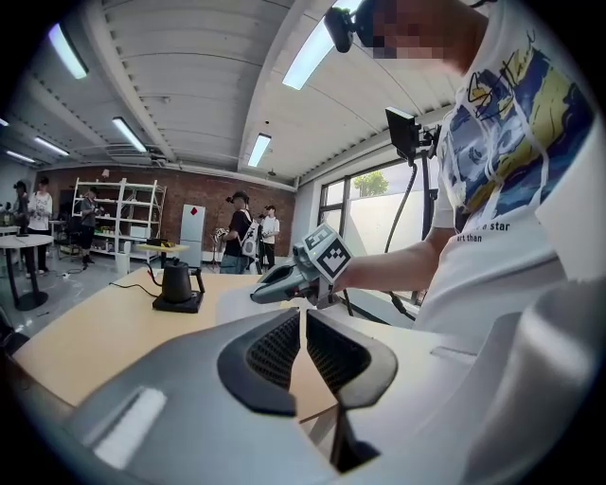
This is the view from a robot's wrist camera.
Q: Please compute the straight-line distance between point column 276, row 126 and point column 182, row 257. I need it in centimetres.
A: Roughly 341.9 cm.
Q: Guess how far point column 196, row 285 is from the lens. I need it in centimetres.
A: Around 68.5 cm.
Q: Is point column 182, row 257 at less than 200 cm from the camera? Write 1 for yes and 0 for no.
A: 0
